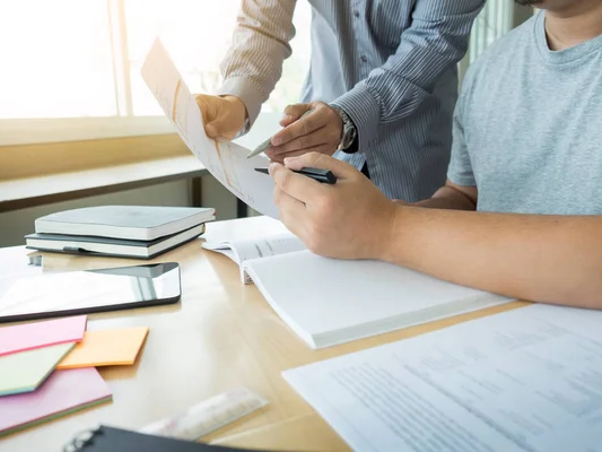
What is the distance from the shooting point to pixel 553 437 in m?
0.34

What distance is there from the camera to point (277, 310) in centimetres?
56

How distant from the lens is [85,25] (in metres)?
1.98

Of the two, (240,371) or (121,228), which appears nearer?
(240,371)

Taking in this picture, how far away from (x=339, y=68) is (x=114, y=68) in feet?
4.21

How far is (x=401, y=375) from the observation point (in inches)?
16.5

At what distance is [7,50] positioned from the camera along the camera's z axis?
177 centimetres

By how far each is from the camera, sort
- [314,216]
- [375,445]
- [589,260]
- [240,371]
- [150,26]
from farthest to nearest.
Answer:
[150,26], [314,216], [589,260], [240,371], [375,445]

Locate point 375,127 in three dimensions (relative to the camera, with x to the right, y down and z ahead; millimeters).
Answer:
(146, -193, 1011)

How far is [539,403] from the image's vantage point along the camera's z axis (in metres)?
0.38

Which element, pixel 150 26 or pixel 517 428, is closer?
pixel 517 428

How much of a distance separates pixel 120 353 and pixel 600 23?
88cm

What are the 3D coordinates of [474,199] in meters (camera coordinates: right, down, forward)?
(0.38, -0.06, 1.13)

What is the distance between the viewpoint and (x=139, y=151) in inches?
86.0

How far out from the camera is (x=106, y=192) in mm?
1553

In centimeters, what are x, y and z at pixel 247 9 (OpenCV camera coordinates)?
(-12, -49, 116)

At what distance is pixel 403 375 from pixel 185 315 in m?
0.26

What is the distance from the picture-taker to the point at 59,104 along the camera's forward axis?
1.95 metres

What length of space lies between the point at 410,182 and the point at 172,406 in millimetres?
944

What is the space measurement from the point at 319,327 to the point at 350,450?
0.17 metres

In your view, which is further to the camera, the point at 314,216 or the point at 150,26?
the point at 150,26

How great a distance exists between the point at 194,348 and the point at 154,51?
1.47ft

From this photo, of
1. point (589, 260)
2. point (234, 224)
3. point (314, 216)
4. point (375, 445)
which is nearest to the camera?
point (375, 445)
